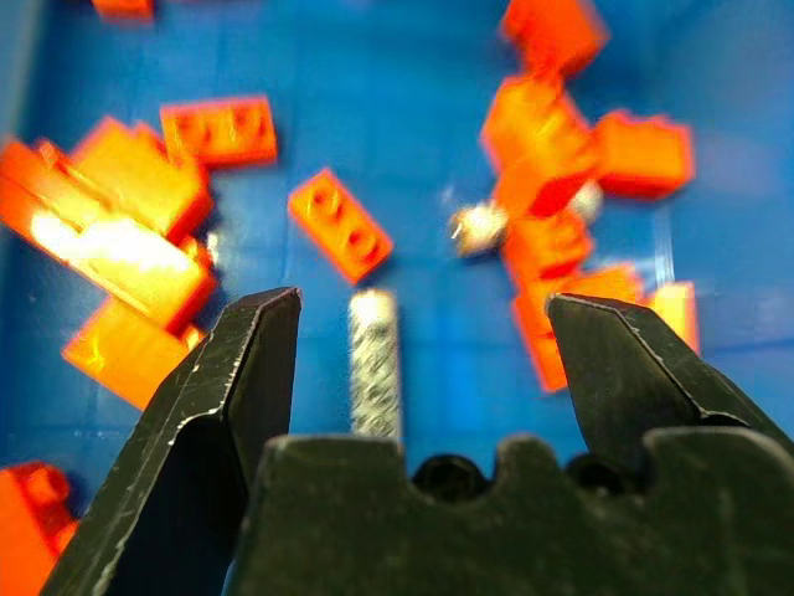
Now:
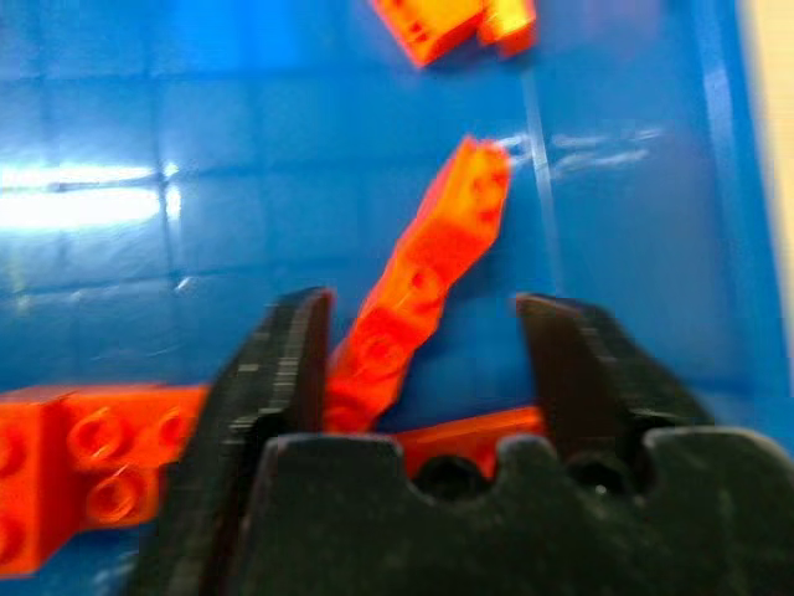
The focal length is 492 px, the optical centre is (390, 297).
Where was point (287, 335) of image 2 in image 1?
on the gripper
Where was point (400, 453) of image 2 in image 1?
on the gripper
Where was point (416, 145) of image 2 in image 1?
hidden
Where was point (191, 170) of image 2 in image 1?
hidden
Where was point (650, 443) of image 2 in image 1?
on the gripper
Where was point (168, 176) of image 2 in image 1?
hidden
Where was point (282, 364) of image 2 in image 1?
on the gripper
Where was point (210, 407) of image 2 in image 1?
on the gripper
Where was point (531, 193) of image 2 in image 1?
hidden
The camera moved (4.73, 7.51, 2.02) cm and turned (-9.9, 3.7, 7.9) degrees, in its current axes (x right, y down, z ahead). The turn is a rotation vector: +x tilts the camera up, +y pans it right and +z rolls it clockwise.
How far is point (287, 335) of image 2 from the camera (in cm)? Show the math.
Same point in image 1: it moves with the camera, so can't triangulate
Depth ≈ 8.2 cm
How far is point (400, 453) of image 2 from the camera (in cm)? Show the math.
Same point in image 1: it moves with the camera, so can't triangulate
Depth ≈ 5.9 cm
